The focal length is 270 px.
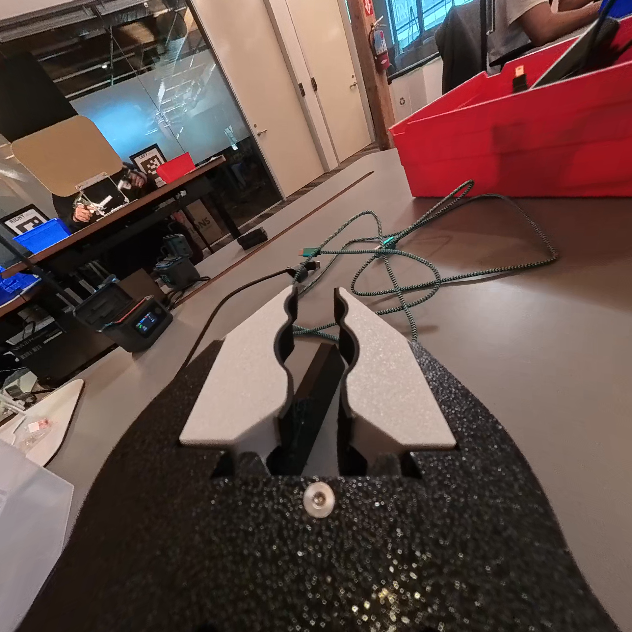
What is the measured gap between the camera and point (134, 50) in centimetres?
279.6

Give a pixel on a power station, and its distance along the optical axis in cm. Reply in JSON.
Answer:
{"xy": [137, 321], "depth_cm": 37.6}

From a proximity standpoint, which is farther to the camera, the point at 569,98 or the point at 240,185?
the point at 240,185

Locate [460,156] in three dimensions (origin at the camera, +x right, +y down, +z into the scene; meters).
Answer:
(0.171, -0.189, 0.314)

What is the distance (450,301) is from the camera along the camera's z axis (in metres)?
0.226

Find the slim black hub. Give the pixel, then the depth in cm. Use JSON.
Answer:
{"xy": [318, 376], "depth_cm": 18.0}

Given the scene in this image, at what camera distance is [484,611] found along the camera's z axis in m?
0.038

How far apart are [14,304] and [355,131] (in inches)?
195.14

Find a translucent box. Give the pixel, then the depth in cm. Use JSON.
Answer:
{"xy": [31, 506], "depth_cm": 18.8}

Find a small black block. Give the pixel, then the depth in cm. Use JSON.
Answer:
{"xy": [252, 237], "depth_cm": 55.2}

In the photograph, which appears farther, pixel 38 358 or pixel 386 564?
pixel 38 358

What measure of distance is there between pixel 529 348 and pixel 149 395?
0.353 m

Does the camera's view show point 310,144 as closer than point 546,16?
No

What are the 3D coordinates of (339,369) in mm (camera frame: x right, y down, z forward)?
(19, 42, 210)

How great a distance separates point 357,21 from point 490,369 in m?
3.975

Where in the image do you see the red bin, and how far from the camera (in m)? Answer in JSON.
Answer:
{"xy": [513, 143], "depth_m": 0.266}

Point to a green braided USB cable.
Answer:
(400,273)

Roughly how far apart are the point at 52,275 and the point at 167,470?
1858 mm

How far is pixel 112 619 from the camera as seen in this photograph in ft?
0.122

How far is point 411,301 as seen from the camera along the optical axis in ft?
0.805

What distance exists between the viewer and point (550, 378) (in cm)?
15.1

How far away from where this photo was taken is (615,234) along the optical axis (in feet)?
0.684

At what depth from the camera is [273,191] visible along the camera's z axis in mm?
4058
